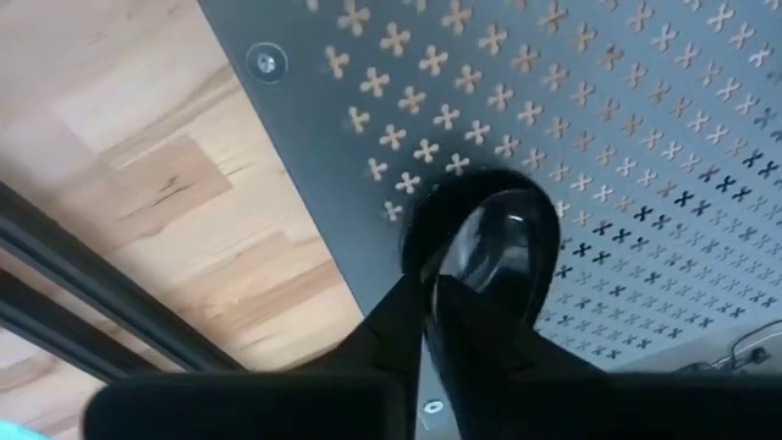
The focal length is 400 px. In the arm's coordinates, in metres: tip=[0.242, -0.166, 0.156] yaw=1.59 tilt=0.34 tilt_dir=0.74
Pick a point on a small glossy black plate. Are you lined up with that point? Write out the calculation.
Small glossy black plate: pixel (489, 246)
Spot straight below the gripper: (414, 250)
Error right in the image ≈ 0.024 m
Error up in the image ≈ -0.001 m
Image right, in the arm's axes = (cos(yaw), sin(yaw)) = (cos(1.59), sin(1.59)) = (-0.019, 1.000)
Image up, in the arm's axes = (-sin(yaw), cos(yaw)) = (-1.000, -0.019)
Move = error right · image right + error up · image up = 0.024 · (-0.019, 1.000) + (-0.001) · (-1.000, -0.019) = (0.001, 0.024) m
New position = tip + move = (0.242, -0.166) + (0.001, 0.024) = (0.243, -0.142) m
Distance to move = √(0.001² + 0.024²) = 0.024 m
Lined up (within 0.02 m)? 0.024 ≥ 0.02, so no
